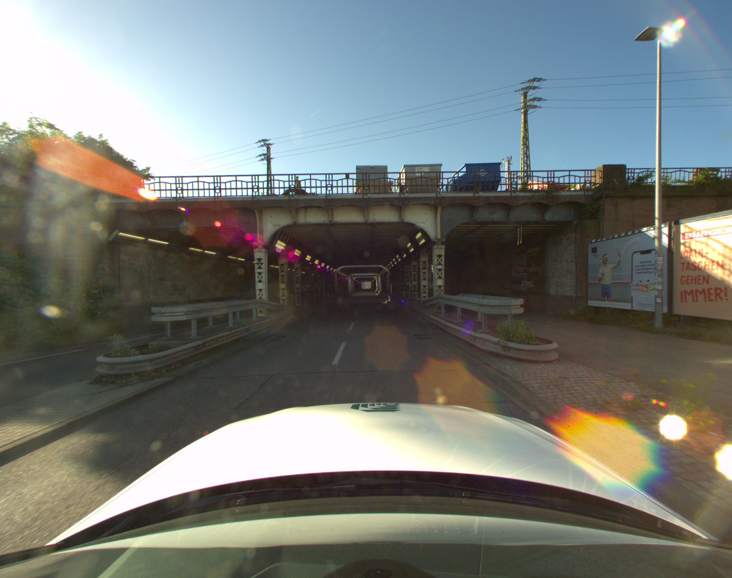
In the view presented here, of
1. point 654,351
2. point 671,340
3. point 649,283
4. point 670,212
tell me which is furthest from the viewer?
point 670,212

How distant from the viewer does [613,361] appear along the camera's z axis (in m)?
5.56

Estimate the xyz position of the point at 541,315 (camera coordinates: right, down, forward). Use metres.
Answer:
(8.64, 1.30, 14.46)

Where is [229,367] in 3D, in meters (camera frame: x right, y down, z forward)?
(-3.08, 1.75, 6.78)

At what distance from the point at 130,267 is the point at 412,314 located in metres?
14.2

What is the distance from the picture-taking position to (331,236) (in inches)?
650

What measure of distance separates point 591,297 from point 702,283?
4425mm

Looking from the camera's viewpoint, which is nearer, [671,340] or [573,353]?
[573,353]

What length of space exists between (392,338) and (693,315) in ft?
27.8

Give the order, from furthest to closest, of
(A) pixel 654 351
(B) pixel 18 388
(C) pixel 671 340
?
(C) pixel 671 340, (A) pixel 654 351, (B) pixel 18 388

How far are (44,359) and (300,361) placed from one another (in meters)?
7.03

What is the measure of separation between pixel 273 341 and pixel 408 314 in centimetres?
965

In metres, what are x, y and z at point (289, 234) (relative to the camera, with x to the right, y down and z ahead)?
(-3.98, -2.79, 15.46)

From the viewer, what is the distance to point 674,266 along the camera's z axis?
336 inches

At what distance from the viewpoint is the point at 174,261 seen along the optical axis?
16.8 meters

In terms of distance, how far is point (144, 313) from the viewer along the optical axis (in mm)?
14308

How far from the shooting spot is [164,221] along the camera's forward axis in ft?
43.1

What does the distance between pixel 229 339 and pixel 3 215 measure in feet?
40.5

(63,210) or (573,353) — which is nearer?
(573,353)

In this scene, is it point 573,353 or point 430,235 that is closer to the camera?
point 573,353

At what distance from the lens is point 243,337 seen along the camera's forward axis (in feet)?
32.5

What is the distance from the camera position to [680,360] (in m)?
5.45

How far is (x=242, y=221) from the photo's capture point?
43.2ft
